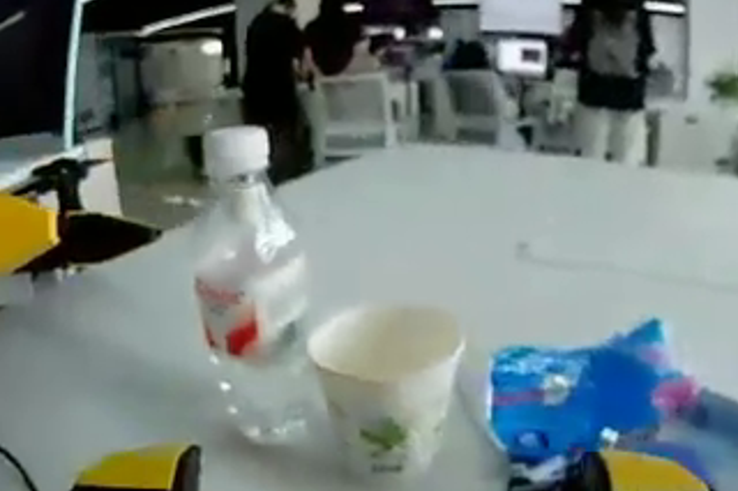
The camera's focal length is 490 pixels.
**I'm curious how wide the paper cup is. (Unit: cm)**
5.8cm

**Width of the bottle please. (Unit: cm)**
5.6cm

**Compute the depth of the paper cup in camera coordinates. (Unit: cm)**
25.9cm

